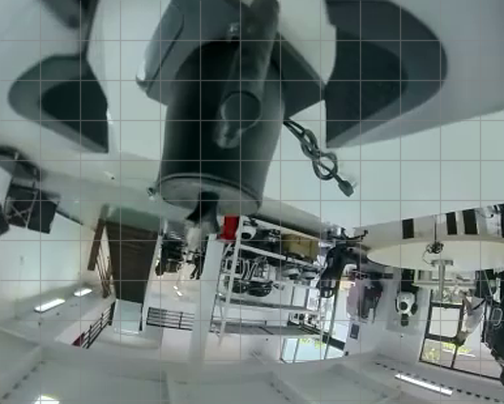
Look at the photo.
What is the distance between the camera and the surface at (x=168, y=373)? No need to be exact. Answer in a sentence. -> The surface at (x=168, y=373) has a depth from the camera of 2.1 m.
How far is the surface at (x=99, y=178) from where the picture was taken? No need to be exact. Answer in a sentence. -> The distance from the camera to the surface at (x=99, y=178) comes out to 2.4 m.
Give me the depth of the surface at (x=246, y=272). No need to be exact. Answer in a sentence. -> From where the picture was taken, the surface at (x=246, y=272) is about 2.6 m away.
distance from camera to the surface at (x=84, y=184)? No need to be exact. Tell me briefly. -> The depth at the surface at (x=84, y=184) is 2.6 m.
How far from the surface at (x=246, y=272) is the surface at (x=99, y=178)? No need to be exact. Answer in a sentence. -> The real-world distance between the surface at (x=99, y=178) and the surface at (x=246, y=272) is approximately 2.5 m.
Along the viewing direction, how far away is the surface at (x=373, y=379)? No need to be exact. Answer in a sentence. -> From the viewpoint of this photo, the surface at (x=373, y=379) is 2.7 m away.
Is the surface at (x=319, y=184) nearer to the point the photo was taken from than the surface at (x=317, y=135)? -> no
